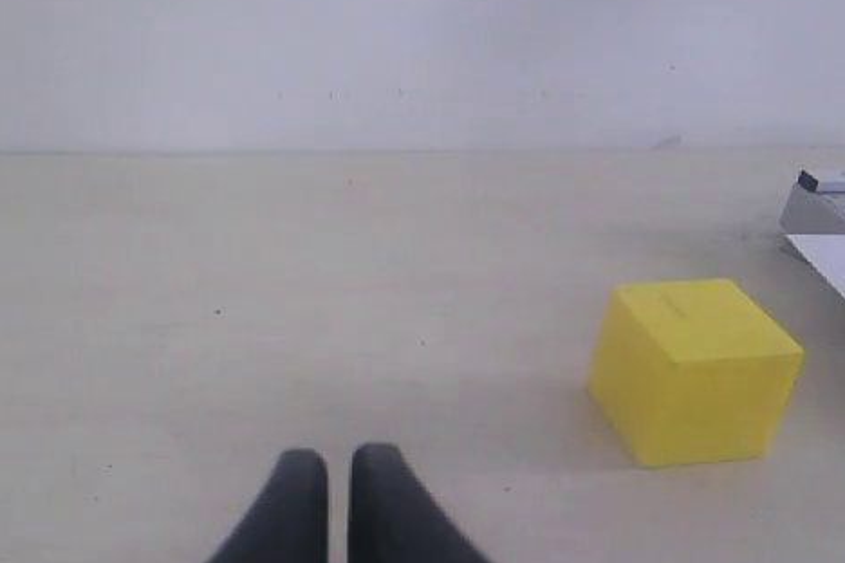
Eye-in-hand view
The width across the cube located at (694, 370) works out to nine centimetres.
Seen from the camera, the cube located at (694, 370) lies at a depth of thirty-six centimetres.
